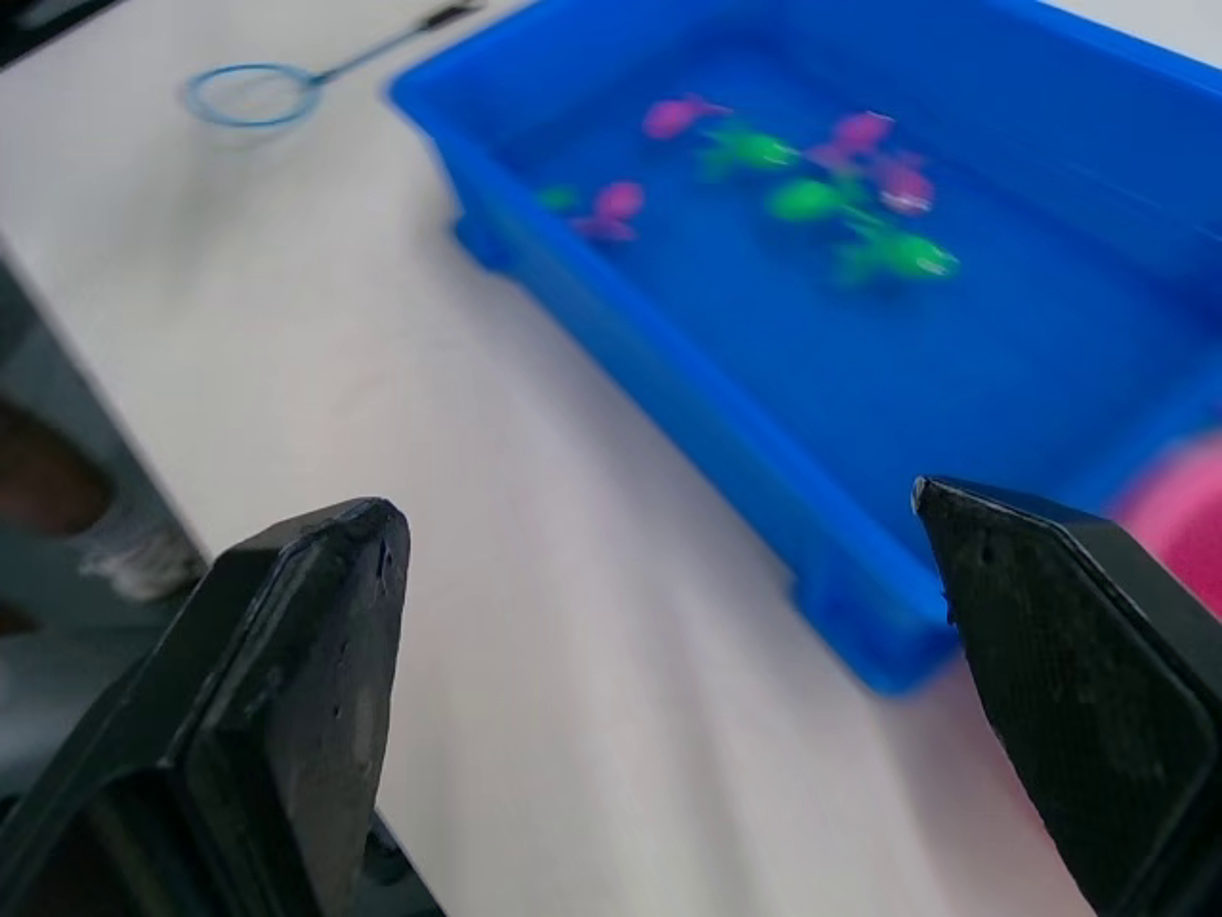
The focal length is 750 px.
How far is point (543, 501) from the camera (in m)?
0.28
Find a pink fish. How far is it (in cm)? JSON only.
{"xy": [673, 115], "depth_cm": 34.5}
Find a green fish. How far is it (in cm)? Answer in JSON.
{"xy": [745, 148], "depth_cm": 32.7}
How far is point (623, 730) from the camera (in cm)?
23.7
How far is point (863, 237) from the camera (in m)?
0.29
